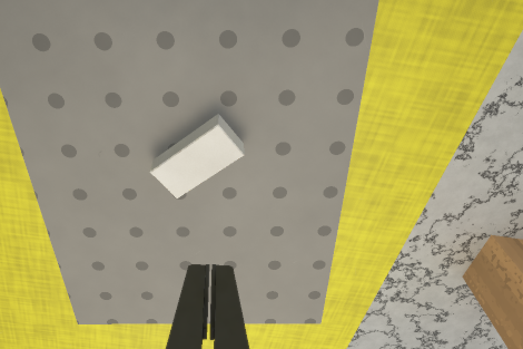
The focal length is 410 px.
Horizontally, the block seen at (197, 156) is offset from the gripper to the left.
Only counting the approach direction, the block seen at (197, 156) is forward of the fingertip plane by 117 mm.
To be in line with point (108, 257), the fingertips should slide 91 mm to the left.
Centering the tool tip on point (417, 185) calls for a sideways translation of 148 mm to the right.
